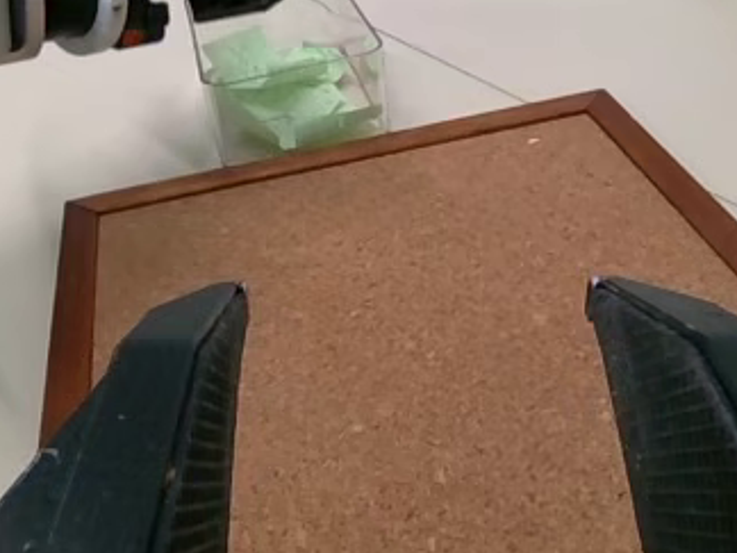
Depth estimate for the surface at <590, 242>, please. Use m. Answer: 0.383 m
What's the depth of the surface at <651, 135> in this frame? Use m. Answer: 0.441 m
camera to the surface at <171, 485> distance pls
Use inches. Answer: 2.5 in
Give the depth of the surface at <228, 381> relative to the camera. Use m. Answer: 0.084 m
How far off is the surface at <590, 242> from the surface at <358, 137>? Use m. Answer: 0.142 m
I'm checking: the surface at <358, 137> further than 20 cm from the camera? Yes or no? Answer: Yes
